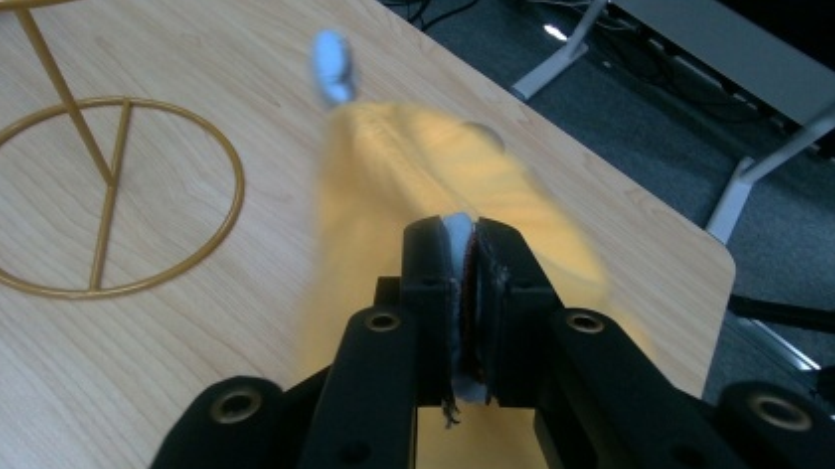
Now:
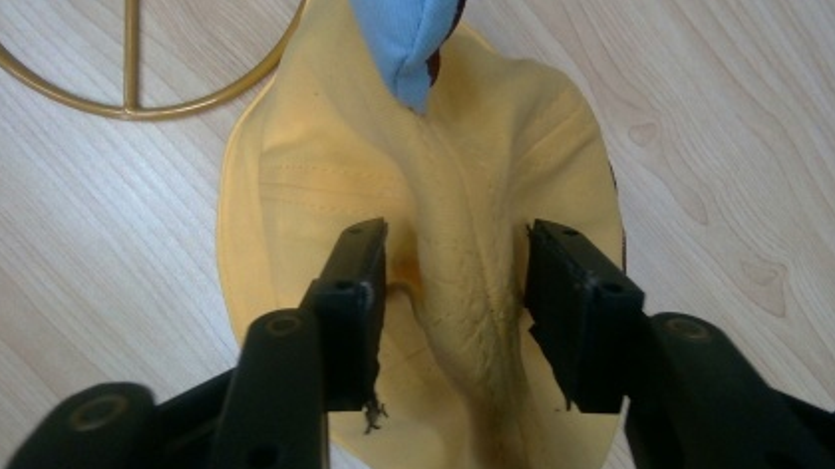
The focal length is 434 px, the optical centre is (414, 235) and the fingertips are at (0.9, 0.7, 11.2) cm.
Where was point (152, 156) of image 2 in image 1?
[105, 324]
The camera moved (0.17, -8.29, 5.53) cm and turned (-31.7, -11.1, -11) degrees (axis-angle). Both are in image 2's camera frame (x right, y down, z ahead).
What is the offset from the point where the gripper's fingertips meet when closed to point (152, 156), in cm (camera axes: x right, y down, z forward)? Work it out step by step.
Match in image 1: (105, 324)
Lens distortion: small
Corrected for the turn = (105, 324) rotated by (31.7, 11.1, 11) degrees = (213, 28)
Shift in y = 28 - 156 = -128 px
Pixels from centre = 28 - 235 = -207 px
Depth = (focal length * move down - pixels from centre * move ahead) / shift = (434 * (-8.29) - (-207) * 5.53) / (-128) = (-3597.86 - (-1144.71)) / (-128) = -2453.15 / (-128) = 19.2 cm
Right of the camera ≈ -11.7 cm
Down from the camera ≈ -3.6 cm
From the fingertips = (right, down, depth) - fingertips = (-11.7, -3.6, 19.2) - (0.9, 0.7, 11.2) = (-12.6, -4.3, 8.0) cm
Would the fingertips close on that exact spot? no
